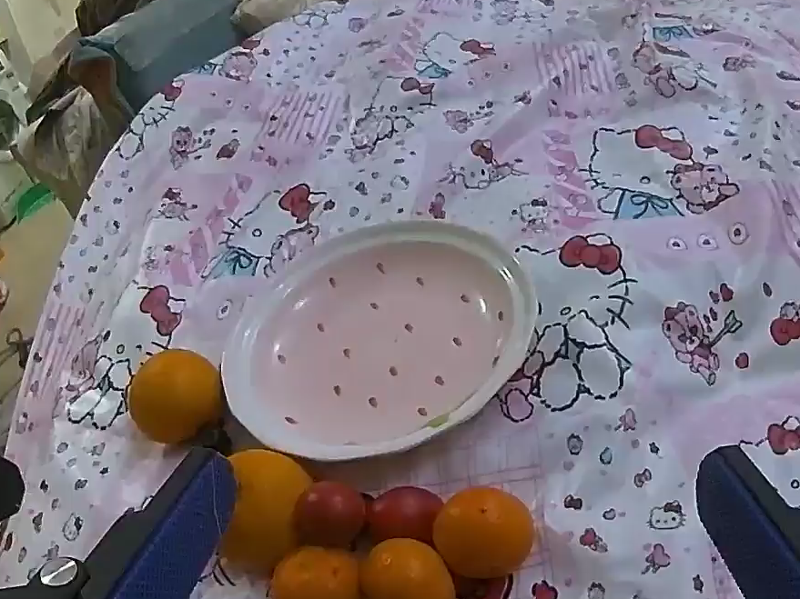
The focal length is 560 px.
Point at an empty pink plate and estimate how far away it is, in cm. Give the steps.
Position in the image: (385, 339)
Opposite edges: (233, 414), (521, 266)
Span in pixels = sqrt((521 - 233)**2 + (414 - 266)**2) = 324 px
Real span ~ 19.7 cm
Distance = focal length * real span / span in pixels = 560 * 19.7 / 324 = 34.0 cm
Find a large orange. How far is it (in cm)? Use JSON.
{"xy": [176, 395], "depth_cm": 29.3}
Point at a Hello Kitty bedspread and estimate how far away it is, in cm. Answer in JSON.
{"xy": [762, 196], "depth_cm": 35.3}
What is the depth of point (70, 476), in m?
0.278
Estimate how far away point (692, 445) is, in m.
0.253
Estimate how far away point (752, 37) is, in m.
0.562
